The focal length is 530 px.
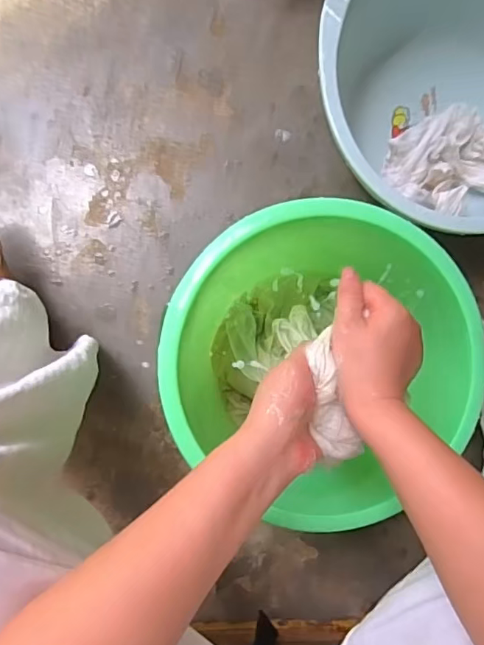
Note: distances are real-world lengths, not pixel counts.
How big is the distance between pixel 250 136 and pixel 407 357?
48.8 centimetres

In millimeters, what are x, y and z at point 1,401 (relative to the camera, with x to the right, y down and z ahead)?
(-174, 61, 406)

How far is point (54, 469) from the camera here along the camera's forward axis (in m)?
0.505

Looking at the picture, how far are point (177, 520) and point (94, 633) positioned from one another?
0.077 meters

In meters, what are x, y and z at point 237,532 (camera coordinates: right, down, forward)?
(-0.003, 0.144, 0.347)

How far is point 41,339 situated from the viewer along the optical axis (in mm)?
666

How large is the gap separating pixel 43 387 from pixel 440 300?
14.66 inches

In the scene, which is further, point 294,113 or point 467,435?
point 294,113

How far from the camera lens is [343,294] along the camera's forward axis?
42.4 centimetres

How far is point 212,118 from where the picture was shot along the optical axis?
2.573 ft

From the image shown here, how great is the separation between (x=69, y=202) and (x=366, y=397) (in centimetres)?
56.0

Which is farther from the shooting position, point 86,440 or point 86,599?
point 86,440

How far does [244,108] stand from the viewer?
78.3 cm

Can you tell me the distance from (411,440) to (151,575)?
0.638 ft

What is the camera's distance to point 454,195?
0.708 meters

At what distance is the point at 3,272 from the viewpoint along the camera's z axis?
70.7cm

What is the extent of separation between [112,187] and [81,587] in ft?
1.949

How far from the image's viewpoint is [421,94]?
77.5 centimetres

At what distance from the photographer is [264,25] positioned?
30.97 inches

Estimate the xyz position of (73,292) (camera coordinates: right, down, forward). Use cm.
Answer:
(-22.8, -3.6, 76.9)

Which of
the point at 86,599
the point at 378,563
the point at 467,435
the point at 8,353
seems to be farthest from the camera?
the point at 378,563

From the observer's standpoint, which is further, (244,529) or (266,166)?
(266,166)

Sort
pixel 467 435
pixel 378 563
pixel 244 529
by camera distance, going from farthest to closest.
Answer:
pixel 378 563, pixel 467 435, pixel 244 529
